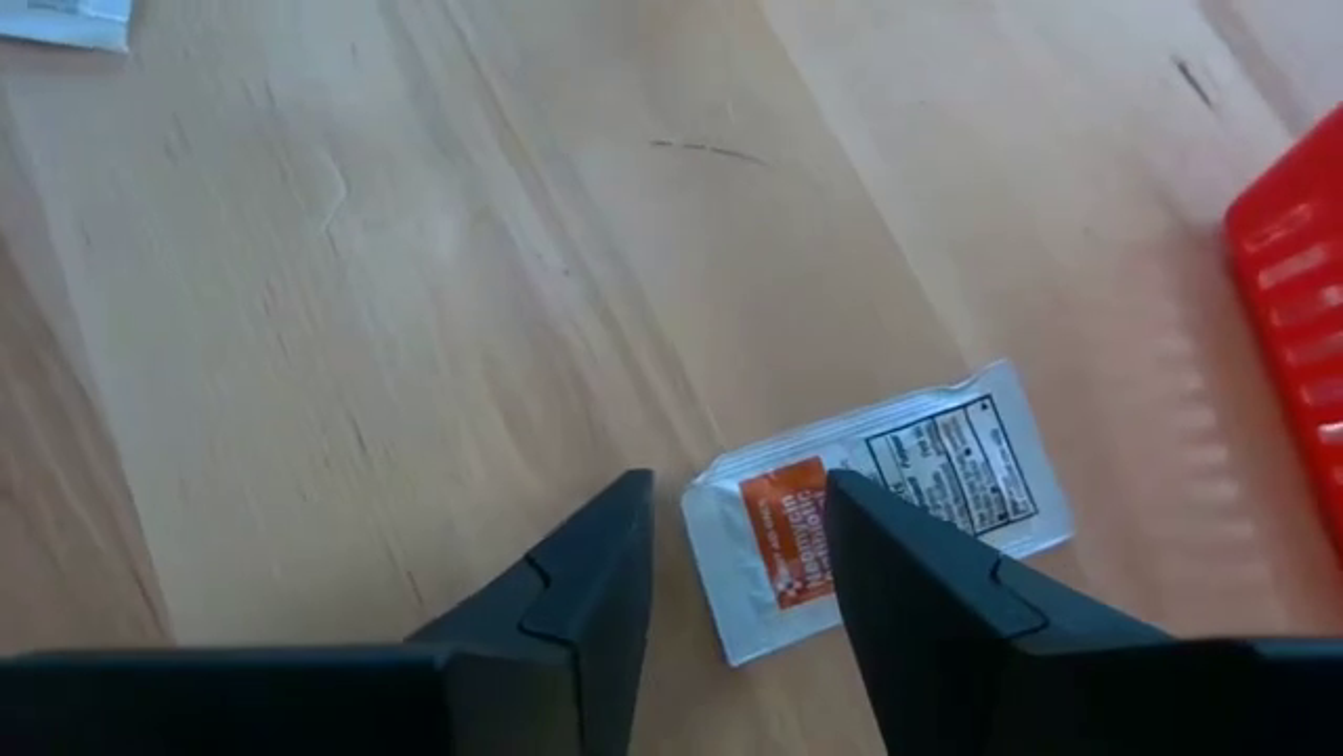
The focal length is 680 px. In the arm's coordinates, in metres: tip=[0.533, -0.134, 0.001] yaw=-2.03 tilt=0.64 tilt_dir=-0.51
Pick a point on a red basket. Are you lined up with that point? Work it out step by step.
Red basket: at (1285, 219)
Going straight down, the gripper lands at: (742, 498)
Error right in the picture ≈ 0.091 m
Error up in the picture ≈ 0.045 m
Picture right, in the arm's axes = (cos(yaw), sin(yaw)) = (cos(-2.03), sin(-2.03)) = (-0.443, -0.896)
Picture up, in the arm's axes = (-sin(yaw), cos(yaw)) = (0.896, -0.443)
Move = error right × picture right + error up × picture up = 0.091 × (-0.443, -0.896) + 0.045 × (0.896, -0.443) = (0.000, -0.101) m
Target = tip + move = (0.533, -0.134) + (0.000, -0.101) = (0.533, -0.235) m
Length of the move = √(0.000² + (-0.101)²) = 0.101 m
Lined up (within 0.02 m)? 0.101 ≥ 0.02, so no
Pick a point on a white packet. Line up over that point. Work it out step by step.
White packet: at (945, 442)
Going straight down, the gripper lands at: (742, 498)
Error right in the picture ≈ 0.036 m
Error up in the picture ≈ 0.010 m
Picture right, in the arm's axes = (cos(yaw), sin(yaw)) = (cos(-2.03), sin(-2.03)) = (-0.443, -0.896)
Picture up, in the arm's axes = (-sin(yaw), cos(yaw)) = (0.896, -0.443)
Move = error right × picture right + error up × picture up = 0.036 × (-0.443, -0.896) + 0.010 × (0.896, -0.443) = (-0.007, -0.037) m
Target = tip + move = (0.533, -0.134) + (-0.007, -0.037) = (0.526, -0.171) m
Length of the move = √((-0.007)² + (-0.037)²) = 0.038 m
Lined up before the move (within 0.02 m)? 0.038 ≥ 0.02, so no
